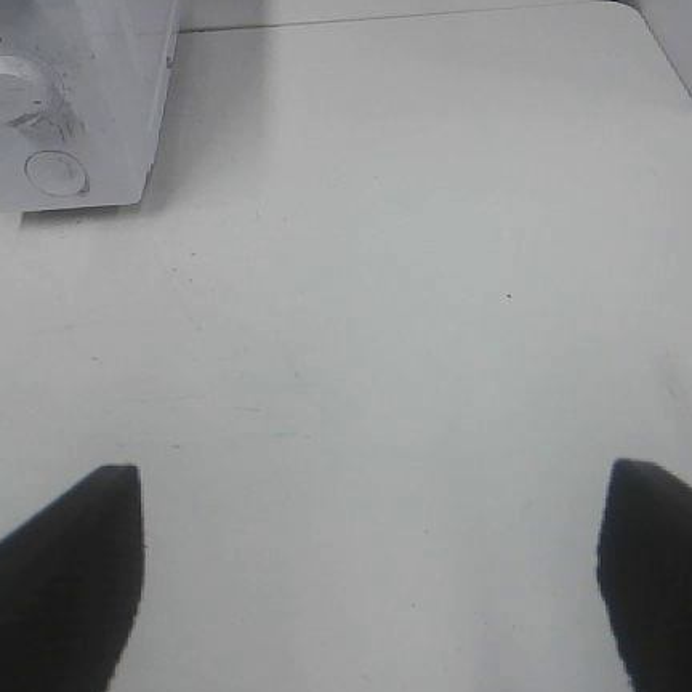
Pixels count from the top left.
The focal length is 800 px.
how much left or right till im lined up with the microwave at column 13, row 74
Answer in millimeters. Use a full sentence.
To be in line with the microwave at column 13, row 74, the fingertips should slide 184 mm to the left.
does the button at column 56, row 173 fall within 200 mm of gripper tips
No
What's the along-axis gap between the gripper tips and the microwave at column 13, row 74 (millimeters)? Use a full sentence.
Ignoring sideways offset, the microwave at column 13, row 74 is ahead of the fingertips along the gripper's pointing direction by 354 mm.
